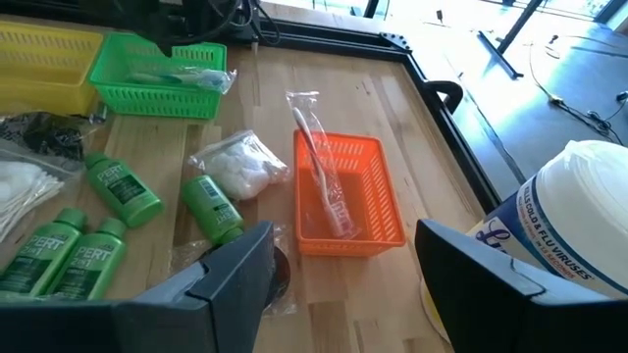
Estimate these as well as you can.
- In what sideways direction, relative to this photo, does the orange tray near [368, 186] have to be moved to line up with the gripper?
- Left.
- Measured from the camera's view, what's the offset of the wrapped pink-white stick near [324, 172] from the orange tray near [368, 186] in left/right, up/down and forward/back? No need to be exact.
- 6 cm to the left, 2 cm up and 4 cm back.
